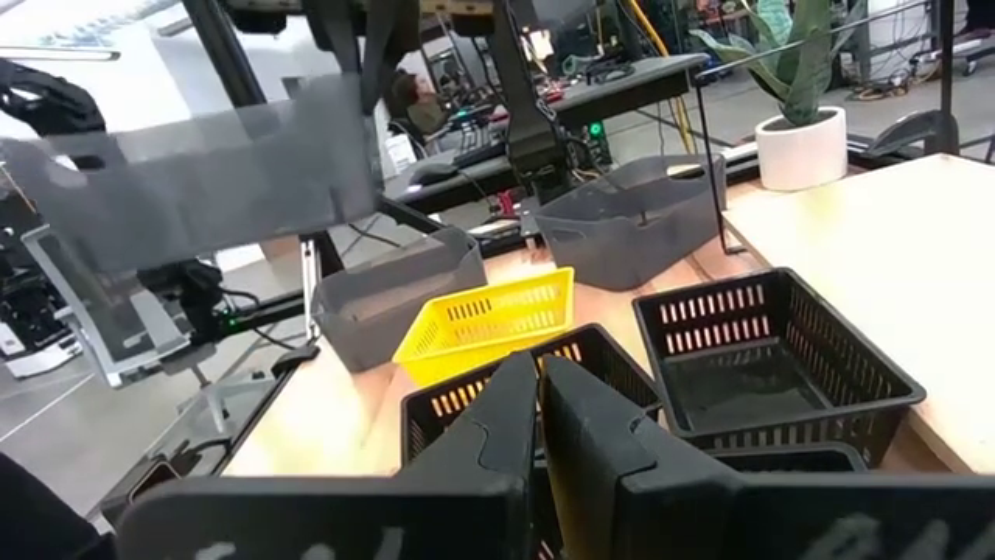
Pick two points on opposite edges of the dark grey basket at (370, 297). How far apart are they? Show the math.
True size: about 19.2 cm
Opposite edges: (323, 333), (483, 267)
Apparent size = sqrt((483 - 323)^2 + (333 - 267)^2) = 173 px
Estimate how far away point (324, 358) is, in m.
0.639
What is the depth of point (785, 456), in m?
0.245
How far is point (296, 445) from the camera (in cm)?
48.3
